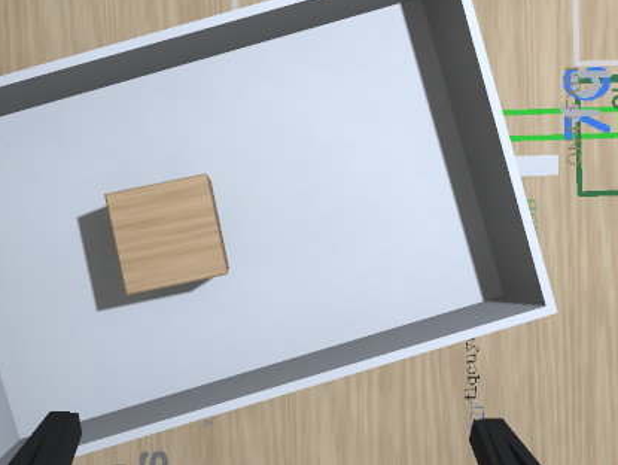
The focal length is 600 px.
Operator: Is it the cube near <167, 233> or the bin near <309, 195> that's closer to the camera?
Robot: Pretty sure it's the cube.
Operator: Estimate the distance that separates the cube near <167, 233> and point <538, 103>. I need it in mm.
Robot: I get 235 mm.
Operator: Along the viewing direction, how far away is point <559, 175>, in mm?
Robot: Depth: 378 mm.
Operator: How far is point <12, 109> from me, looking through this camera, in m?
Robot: Point <12, 109> sits about 0.331 m away.
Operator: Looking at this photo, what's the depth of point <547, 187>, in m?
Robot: The depth is 0.377 m.
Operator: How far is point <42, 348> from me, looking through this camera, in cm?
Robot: Around 34.1 cm.
